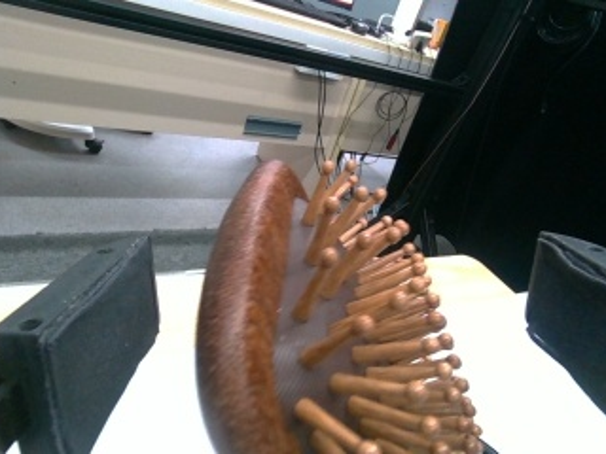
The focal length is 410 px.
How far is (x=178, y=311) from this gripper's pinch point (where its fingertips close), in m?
0.25

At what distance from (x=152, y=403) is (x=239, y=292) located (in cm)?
22.9

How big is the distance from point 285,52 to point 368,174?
1244 millimetres

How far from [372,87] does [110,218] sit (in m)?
1.02

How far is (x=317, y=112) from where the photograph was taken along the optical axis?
4.794 ft

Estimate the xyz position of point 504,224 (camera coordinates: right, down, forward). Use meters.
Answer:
(0.682, -0.010, 1.390)

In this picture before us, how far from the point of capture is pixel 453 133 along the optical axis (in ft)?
4.19

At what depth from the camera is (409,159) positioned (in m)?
1.39

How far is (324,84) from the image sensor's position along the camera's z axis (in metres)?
1.39

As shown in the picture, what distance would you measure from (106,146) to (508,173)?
1.57 meters

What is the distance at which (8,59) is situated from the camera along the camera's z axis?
1002mm

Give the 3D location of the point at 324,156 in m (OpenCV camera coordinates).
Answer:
(0.084, -0.274, 1.590)

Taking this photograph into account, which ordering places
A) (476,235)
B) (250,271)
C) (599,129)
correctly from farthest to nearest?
(476,235) > (599,129) > (250,271)

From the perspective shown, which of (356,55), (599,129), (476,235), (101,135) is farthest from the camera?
(101,135)

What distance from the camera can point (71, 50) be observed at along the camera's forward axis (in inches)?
41.04

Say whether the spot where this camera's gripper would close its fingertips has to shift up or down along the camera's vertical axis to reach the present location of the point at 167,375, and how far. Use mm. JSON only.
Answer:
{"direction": "down", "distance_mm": 92}

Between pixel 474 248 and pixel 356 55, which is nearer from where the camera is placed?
pixel 356 55

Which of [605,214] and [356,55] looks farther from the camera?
[356,55]

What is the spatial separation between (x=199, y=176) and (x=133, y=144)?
349mm

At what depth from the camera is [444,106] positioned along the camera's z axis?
1.28 m

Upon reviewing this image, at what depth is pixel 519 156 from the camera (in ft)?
4.39

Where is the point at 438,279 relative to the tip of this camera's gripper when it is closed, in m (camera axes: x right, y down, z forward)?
(0.155, 0.056, 0.384)

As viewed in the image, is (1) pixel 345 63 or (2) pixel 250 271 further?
(1) pixel 345 63

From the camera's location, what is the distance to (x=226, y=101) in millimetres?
1302

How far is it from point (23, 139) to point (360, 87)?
4.307 ft

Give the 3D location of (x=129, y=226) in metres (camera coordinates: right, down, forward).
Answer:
(-0.575, -0.003, 1.357)

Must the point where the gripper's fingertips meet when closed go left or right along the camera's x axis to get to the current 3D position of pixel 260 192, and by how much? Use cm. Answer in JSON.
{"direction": "left", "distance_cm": 1.8}
